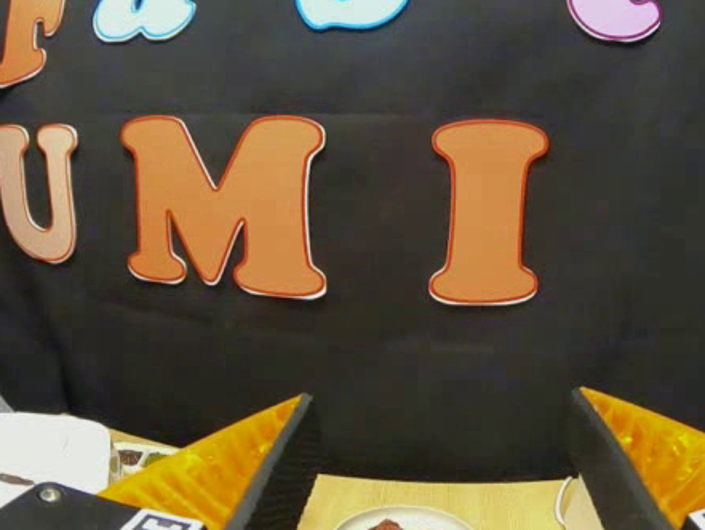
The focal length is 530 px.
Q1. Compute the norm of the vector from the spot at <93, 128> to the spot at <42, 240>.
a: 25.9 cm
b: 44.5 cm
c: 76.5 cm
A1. a

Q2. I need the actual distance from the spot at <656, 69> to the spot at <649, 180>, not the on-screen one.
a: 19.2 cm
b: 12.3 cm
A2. a

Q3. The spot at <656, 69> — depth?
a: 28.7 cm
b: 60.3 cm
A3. b

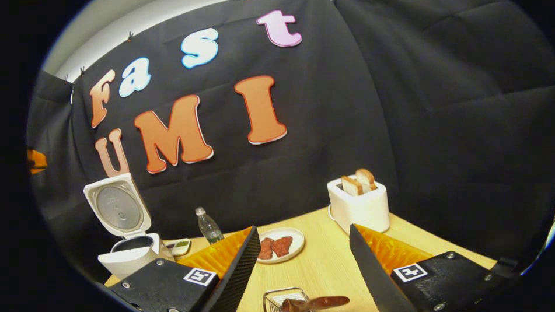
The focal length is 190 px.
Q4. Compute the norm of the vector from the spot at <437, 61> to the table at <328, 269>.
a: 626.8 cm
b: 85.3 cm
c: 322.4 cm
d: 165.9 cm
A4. b

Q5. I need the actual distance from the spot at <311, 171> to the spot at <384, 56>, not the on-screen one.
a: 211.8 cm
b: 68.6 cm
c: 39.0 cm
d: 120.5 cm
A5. b

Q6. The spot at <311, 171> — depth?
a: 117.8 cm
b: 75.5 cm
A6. b

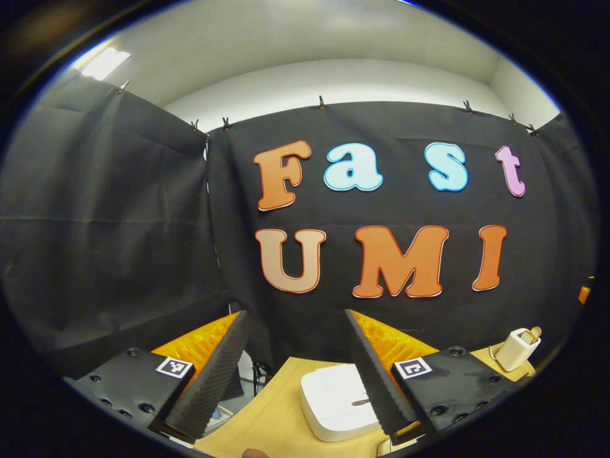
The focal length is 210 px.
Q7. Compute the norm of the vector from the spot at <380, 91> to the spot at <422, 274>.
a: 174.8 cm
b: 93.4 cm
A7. b

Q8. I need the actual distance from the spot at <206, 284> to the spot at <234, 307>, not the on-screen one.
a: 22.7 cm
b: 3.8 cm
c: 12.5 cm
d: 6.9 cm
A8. a

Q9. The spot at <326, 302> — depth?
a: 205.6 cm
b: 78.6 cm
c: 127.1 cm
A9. b

